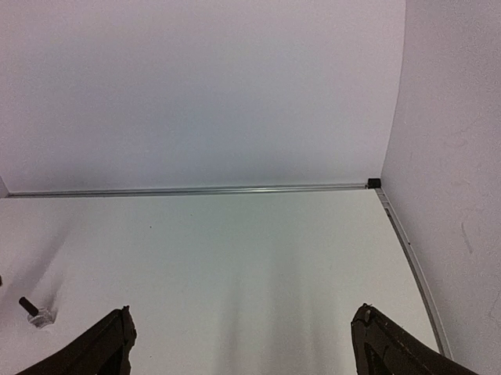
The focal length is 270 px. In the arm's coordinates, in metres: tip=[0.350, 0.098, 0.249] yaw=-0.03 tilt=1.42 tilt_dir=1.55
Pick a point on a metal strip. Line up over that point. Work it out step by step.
Metal strip: pixel (442, 343)
Where the gripper would land: below the image
Offset right in the image: about 0.256 m
Offset up in the image: about 0.042 m
Image right, in the arm's axes = (cos(yaw), sin(yaw)) = (cos(-0.03), sin(-0.03)) = (1.000, -0.030)
Image up, in the arm's axes = (-sin(yaw), cos(yaw)) = (0.030, 1.000)
Move = offset right * image right + offset up * image up = 0.256 * (1.000, -0.030) + 0.042 * (0.030, 1.000) = (0.257, 0.034) m
Goal = tip + move = (0.350, 0.098) + (0.257, 0.034) = (0.607, 0.132) m
Distance to move = sqrt(0.257^2 + 0.034^2) = 0.259 m
Lined up already (within 0.02 m)? 0.259 >= 0.02, so no
